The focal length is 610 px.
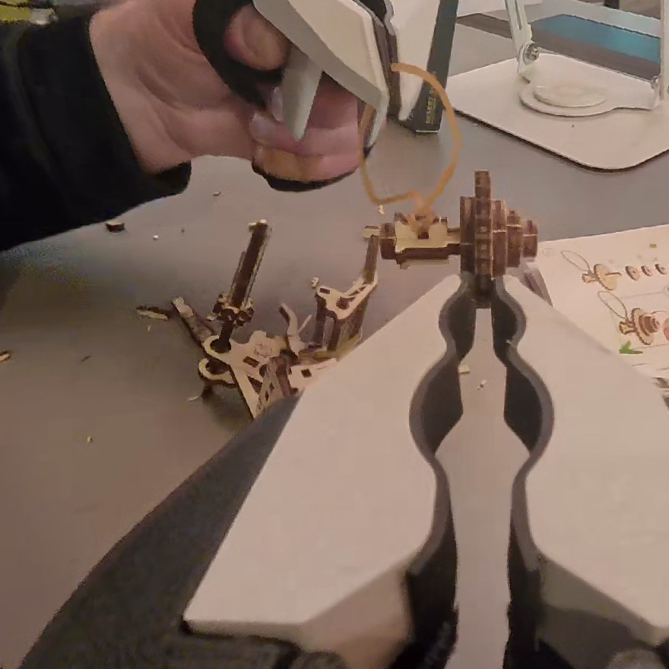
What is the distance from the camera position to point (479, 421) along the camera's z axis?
246 mm

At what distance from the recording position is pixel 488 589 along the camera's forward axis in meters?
0.19

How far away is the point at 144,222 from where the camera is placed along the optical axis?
1.376ft

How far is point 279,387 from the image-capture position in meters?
0.22

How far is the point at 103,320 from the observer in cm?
34.4

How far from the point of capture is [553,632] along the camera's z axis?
0.07 meters

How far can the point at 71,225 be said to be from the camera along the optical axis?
368 millimetres
